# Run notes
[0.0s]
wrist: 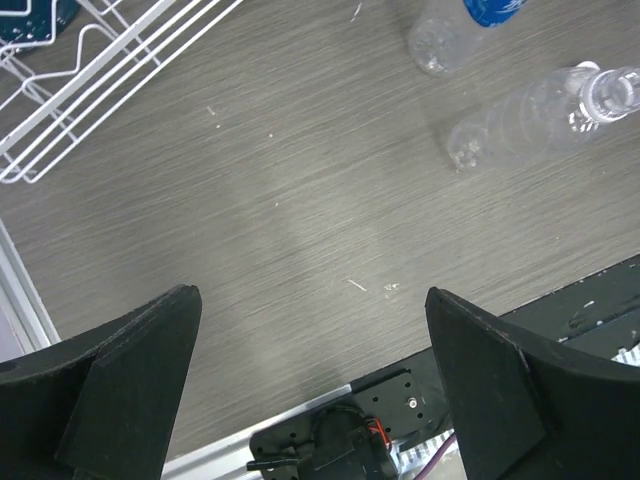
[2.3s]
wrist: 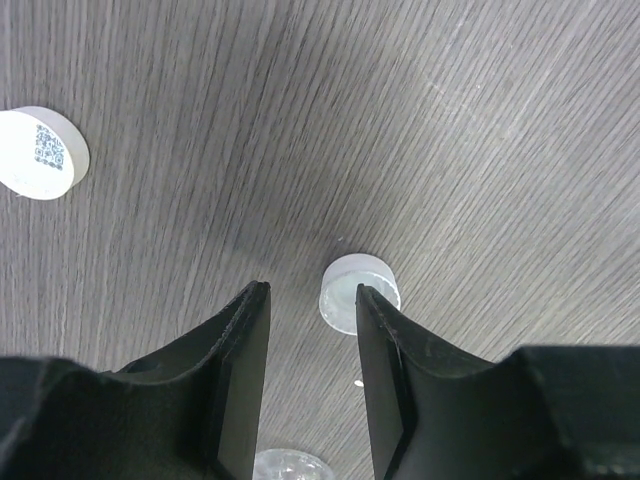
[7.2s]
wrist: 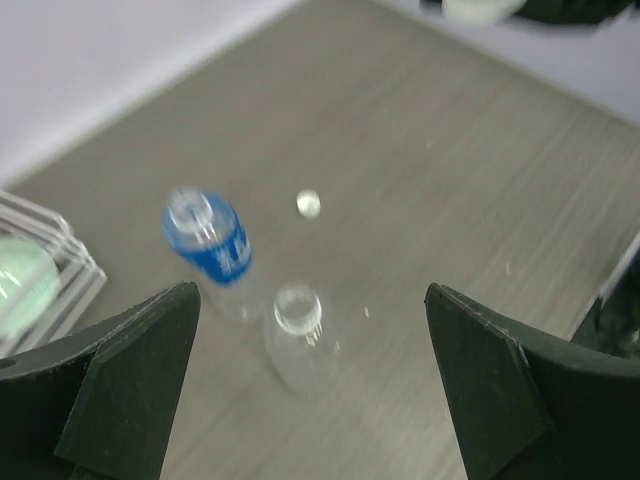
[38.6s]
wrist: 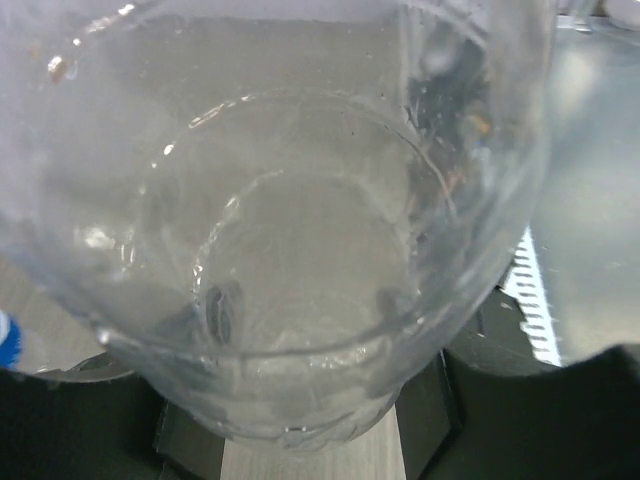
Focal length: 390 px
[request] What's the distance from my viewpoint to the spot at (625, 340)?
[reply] 36.8cm
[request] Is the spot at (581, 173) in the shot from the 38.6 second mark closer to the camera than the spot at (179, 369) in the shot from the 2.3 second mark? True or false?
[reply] false
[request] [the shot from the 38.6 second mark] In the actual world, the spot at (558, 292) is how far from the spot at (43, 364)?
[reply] 49.9cm
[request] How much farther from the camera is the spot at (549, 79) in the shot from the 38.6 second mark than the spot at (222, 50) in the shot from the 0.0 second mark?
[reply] 16.2cm
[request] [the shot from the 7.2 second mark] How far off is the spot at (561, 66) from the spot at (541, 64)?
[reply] 3.1cm
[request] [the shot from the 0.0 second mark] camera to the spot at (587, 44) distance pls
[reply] 43.9cm
